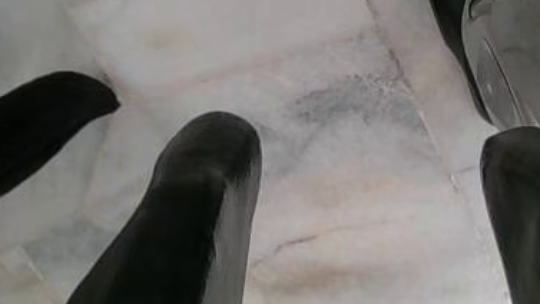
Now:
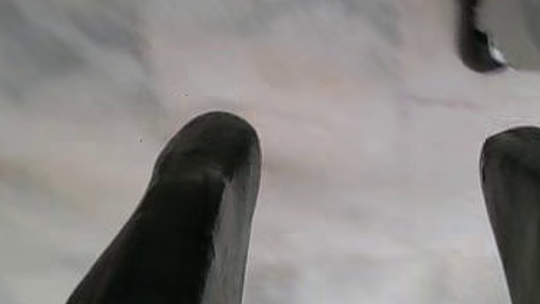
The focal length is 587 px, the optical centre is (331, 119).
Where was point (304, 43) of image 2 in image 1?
[341, 161]
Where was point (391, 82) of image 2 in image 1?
[433, 164]
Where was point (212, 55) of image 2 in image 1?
[267, 200]
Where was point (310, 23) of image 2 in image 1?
[339, 142]
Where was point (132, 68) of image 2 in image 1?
hidden
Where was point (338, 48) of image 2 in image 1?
[373, 153]
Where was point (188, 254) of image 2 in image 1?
on the gripper
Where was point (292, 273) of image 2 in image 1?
out of view
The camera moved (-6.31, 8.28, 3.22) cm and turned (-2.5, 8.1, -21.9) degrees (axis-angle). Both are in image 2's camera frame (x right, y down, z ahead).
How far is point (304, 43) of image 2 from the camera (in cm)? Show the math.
Same point in image 1: (341, 161)
Lens distortion: small
Corrected for the turn = (341, 161) rotated by (2.5, -8.1, 21.9) degrees = (248, 121)
Parallax in y = 121 - 43 = 78 px
Pixels from centre = 121 - 119 = 2 px
Depth = (focal length · move down - pixels from centre · move ahead) / parallax = (587 · 8.28 - 2 · 3.22) / 78 = (4860.36 - 6.44) / 78 = 4853.92 / 78 = 62.2 cm
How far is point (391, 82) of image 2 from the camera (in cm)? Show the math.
Same point in image 1: (433, 164)
Lens distortion: small
Corrected for the turn = (433, 164) rotated by (2.5, -8.1, 21.9) degrees = (332, 157)
Parallax in y = 157 - 82 = 75 px
Pixels from centre = 157 - 119 = 38 px
Depth = (focal length · move down - pixels from centre · move ahead) / parallax = (587 · 8.28 - 38 · 3.22) / 75 = (4860.36 - 122.36) / 75 = 4738 / 75 = 63.2 cm
